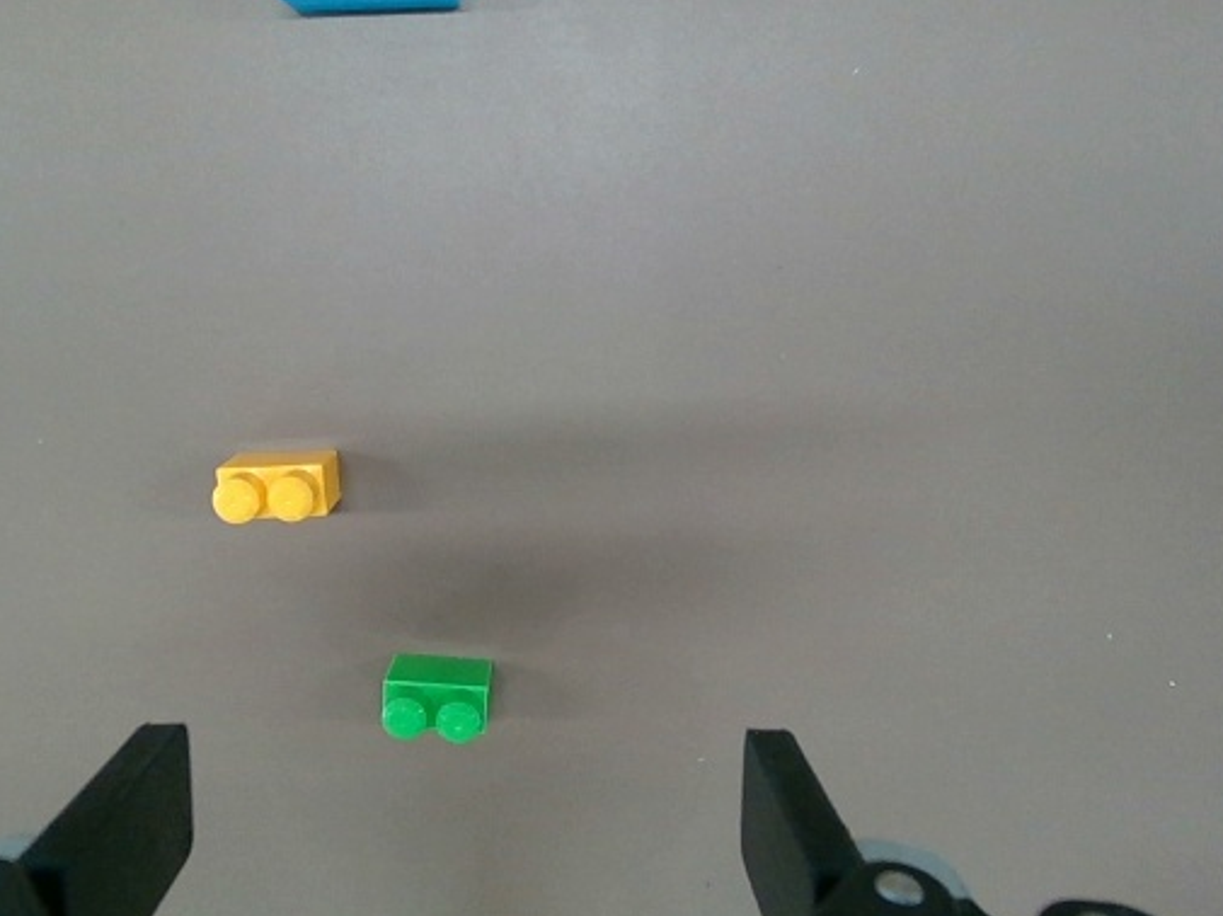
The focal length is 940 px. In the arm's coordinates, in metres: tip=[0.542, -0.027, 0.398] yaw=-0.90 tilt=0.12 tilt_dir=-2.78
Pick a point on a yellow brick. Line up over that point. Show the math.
Yellow brick: at (279, 490)
Going straight down, the gripper lands at: (537, 365)
Error right in the image ~ -0.143 m
Error up in the image ~ -0.060 m
Image right, in the arm's axes = (cos(yaw), sin(yaw)) = (cos(-0.90), sin(-0.90)) = (0.622, -0.783)
Image up, in the arm's axes = (-sin(yaw), cos(yaw)) = (0.783, 0.622)
Move = error right * image right + error up * image up = -0.143 * (0.622, -0.783) + (-0.060) * (0.783, 0.622) = (-0.136, 0.075) m
New position = tip + move = (0.542, -0.027) + (-0.136, 0.075) = (0.406, 0.048) m
Length of the move = sqrt((-0.136)**2 + 0.075**2) = 0.155 m
Already lined up (within 0.02 m)? 0.155 >= 0.02, so no
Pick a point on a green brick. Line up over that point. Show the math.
Green brick: at (437, 699)
Going straight down, the gripper lands at: (537, 365)
Error right in the image ~ -0.062 m
Error up in the image ~ -0.194 m
Image right, in the arm's axes = (cos(yaw), sin(yaw)) = (cos(-0.90), sin(-0.90)) = (0.622, -0.783)
Image up, in the arm's axes = (-sin(yaw), cos(yaw)) = (0.783, 0.622)
Move = error right * image right + error up * image up = -0.062 * (0.622, -0.783) + (-0.194) * (0.783, 0.622) = (-0.190, -0.072) m
New position = tip + move = (0.542, -0.027) + (-0.190, -0.072) = (0.352, -0.099) m
Length of the move = sqrt((-0.190)**2 + (-0.072)**2) = 0.203 m
Already lined up (within 0.02 m)? 0.203 >= 0.02, so no
